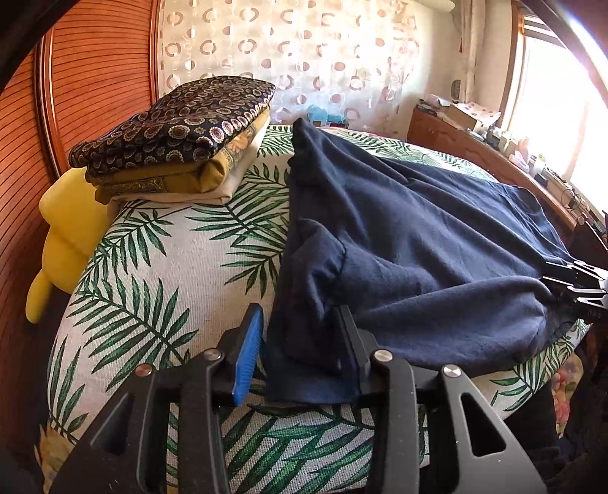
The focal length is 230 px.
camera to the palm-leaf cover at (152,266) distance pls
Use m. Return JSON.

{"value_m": 0.141}

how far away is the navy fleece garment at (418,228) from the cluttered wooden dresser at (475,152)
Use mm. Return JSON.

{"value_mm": 1692}

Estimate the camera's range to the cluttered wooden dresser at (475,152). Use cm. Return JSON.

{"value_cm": 117.4}

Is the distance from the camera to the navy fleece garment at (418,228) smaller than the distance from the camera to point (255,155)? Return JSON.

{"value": true}

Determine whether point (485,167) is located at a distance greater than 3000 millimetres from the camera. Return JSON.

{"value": false}

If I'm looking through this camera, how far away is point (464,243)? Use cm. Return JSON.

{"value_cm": 17.5}

